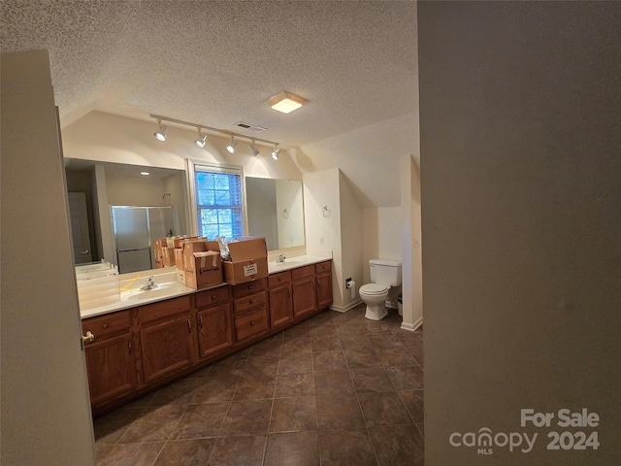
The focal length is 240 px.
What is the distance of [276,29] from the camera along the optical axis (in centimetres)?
130

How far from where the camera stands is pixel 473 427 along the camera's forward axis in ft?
2.37

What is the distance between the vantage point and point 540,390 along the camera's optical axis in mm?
595

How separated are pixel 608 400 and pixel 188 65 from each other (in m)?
2.33

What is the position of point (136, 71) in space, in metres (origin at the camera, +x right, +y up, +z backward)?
(-1.18, 1.10, -1.61)

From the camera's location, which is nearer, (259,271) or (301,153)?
(259,271)

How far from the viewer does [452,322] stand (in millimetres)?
751

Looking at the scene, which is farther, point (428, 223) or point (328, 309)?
point (328, 309)

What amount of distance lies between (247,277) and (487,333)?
7.22ft

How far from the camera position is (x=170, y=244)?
2.59 m

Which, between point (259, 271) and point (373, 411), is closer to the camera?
point (373, 411)

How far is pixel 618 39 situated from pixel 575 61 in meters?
0.06

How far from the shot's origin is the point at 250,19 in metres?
1.23

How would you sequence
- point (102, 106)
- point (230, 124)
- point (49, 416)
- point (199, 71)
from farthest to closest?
point (230, 124) → point (102, 106) → point (199, 71) → point (49, 416)

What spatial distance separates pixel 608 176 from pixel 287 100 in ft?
6.64

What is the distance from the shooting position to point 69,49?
42.3 inches

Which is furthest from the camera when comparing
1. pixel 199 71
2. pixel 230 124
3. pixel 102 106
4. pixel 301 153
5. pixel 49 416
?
pixel 301 153

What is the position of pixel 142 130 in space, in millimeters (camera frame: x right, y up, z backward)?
(-1716, 1044, -2420)

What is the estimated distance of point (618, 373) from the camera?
496mm

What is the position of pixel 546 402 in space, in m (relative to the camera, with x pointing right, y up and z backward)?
(0.59, -0.42, -0.59)

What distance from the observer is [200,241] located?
249 cm

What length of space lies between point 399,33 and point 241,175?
2368 mm

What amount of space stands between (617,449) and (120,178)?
128 inches
